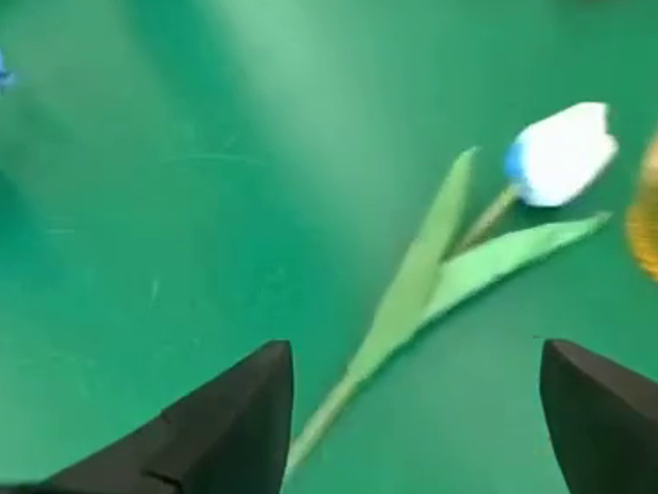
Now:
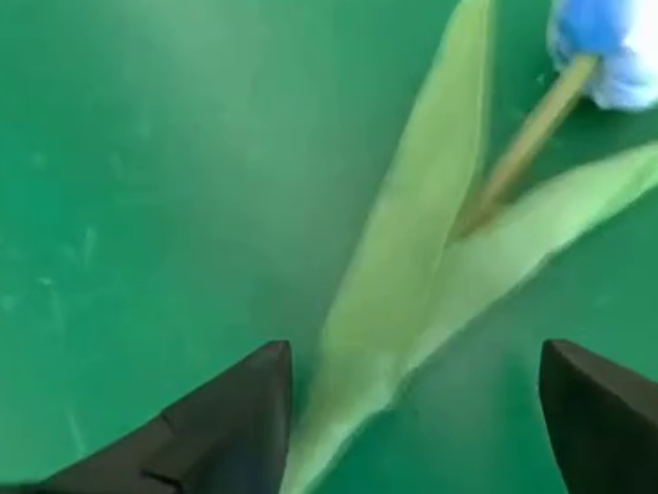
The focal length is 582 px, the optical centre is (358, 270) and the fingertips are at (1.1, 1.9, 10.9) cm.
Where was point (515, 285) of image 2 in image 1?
[476, 287]
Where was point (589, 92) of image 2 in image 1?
[520, 197]
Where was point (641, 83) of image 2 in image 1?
[544, 196]
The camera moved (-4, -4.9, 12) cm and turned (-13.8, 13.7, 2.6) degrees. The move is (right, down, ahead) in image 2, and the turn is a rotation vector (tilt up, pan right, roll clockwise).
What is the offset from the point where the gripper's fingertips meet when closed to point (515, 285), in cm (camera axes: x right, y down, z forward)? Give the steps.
Match in image 1: (476, 287)
Lens distortion: small
With the camera's turn undone = (476, 287) rotated by (13.8, -13.7, -2.6) degrees = (333, 143)
Parallax in x = 333 - 515 = -182 px
Pixels from centre = 333 - 358 = -25 px
Depth = (focal length * move right - pixels from centre * move ahead) / parallax = (582 * (-4) - (-25) * 12) / (-182) = (-2328 - (-300)) / (-182) = -2028 / (-182) = 11.1 cm
Right of the camera = (x - centre x) * depth / focal length = (515 - 358) * 11.1 / 582 = 3.0 cm
Down from the camera = (y - centre y) * depth / focal length = (285 - 270) * 11.1 / 582 = 0.3 cm
From the fingertips = (right, down, depth) - fingertips = (3.0, 0.3, 11.1) - (1.1, 1.9, 10.9) = (1.9, -1.6, 0.2) cm
If I closed now, would that point be between the fingertips? maybe
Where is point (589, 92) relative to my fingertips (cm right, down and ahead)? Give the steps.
Match in image 1: (520, 197)
Lens distortion: small
With the camera's turn undone = (520, 197) rotated by (13.8, -13.7, -2.6) degrees = (375, 48)
Parallax in x = 375 - 589 = -214 px
Pixels from centre = 375 - 358 = 17 px
Depth = (focal length * move right - pixels from centre * move ahead) / parallax = (582 * (-4) - 17 * 12) / (-214) = (-2328 - 204) / (-214) = -2532 / (-214) = 11.8 cm
Right of the camera = (x - centre x) * depth / focal length = (589 - 358) * 11.8 / 582 = 4.7 cm
Down from the camera = (y - centre y) * depth / focal length = (92 - 270) * 11.8 / 582 = -3.6 cm
From the fingertips = (right, down, depth) - fingertips = (4.7, -3.6, 11.8) - (1.1, 1.9, 10.9) = (3.6, -5.5, 0.9) cm
If I closed now, would that point be between the fingertips? no
